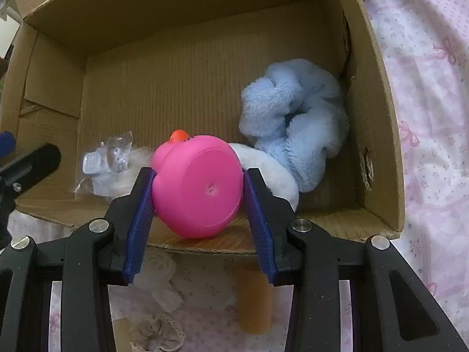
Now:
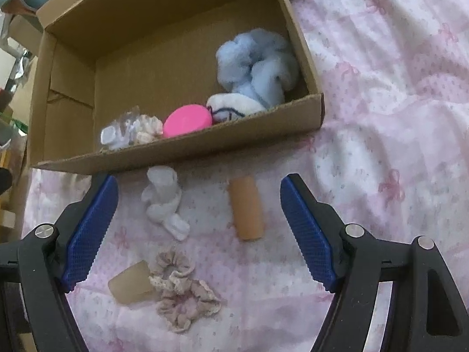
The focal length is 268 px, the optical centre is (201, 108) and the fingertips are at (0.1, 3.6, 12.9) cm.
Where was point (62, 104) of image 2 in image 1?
[39, 116]
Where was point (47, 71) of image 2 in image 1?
[23, 73]
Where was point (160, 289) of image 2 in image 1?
out of view
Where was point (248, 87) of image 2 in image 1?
[280, 148]
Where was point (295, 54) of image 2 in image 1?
[350, 111]
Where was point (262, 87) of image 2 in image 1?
[302, 158]
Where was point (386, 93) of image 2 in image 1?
[442, 173]
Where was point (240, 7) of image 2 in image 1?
[279, 19]
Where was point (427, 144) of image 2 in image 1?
out of view
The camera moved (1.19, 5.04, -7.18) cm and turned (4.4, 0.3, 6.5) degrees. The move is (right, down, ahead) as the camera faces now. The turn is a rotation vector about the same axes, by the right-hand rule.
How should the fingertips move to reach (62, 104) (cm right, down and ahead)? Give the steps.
Match in image 1: (39, 116)
Lens distortion: too large to triangulate
Depth ≈ 30.5 cm
Right of the camera ≈ -17.4 cm
Down from the camera ≈ -0.5 cm
From the fingertips = (right, down, depth) - fingertips = (-17.4, -0.5, 30.5) - (0.1, 3.6, 12.9) = (-17.5, -4.1, 17.6) cm
Between the fingers? no
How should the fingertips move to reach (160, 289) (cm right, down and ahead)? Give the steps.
Match in image 1: out of view, so can't triangulate
Depth ≈ 19.1 cm
Right of the camera ≈ -3.5 cm
Down from the camera ≈ 15.6 cm
From the fingertips = (right, down, depth) - fingertips = (-3.5, 15.6, 19.1) - (0.1, 3.6, 12.9) = (-3.6, 12.0, 6.2) cm
Between the fingers? no
